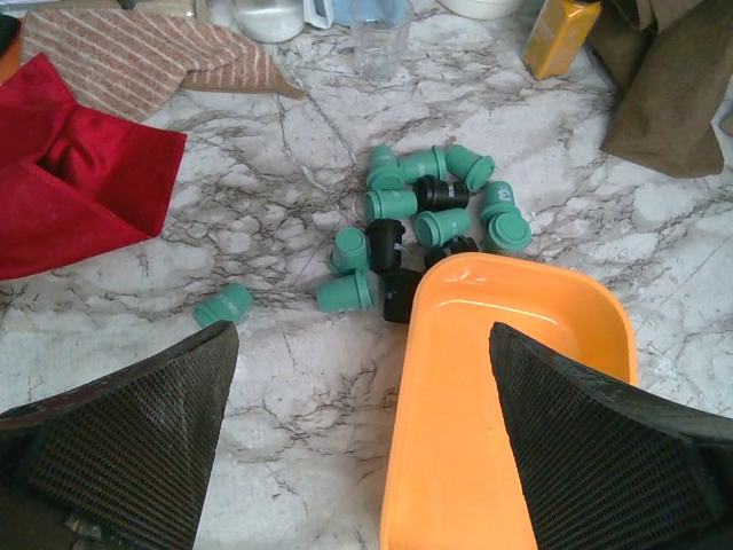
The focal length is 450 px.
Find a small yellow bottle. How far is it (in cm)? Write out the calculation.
Location: (564, 25)
Opposite edges: (535, 24), (581, 45)
Size in pixels = sqrt((581 - 535)^2 + (45 - 24)^2) = 51 px
Physical size ≈ 5.3 cm
Depth = focal length * physical size / size in pixels = 450 * 5.3 / 51 = 46.8 cm
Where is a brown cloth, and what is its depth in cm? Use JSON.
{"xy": [665, 50], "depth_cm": 42.5}
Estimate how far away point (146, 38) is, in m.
0.426
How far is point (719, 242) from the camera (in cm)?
43.6
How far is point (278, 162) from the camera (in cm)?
44.2
